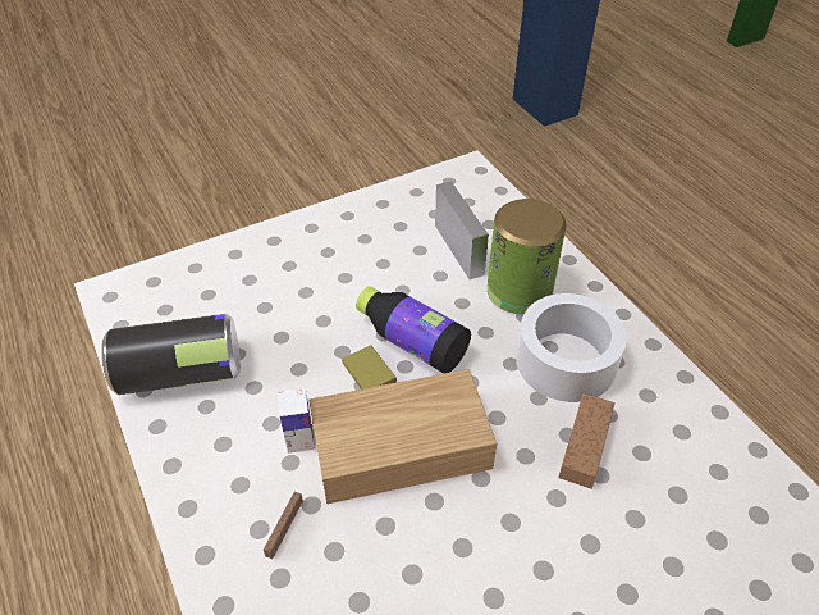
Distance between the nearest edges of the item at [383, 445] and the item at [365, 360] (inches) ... 0.8 inches
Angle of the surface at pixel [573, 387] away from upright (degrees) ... 0°
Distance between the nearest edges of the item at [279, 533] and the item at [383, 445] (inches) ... 0.8 inches
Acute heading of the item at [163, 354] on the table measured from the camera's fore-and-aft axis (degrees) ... 80°
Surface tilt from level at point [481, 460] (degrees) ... 90°
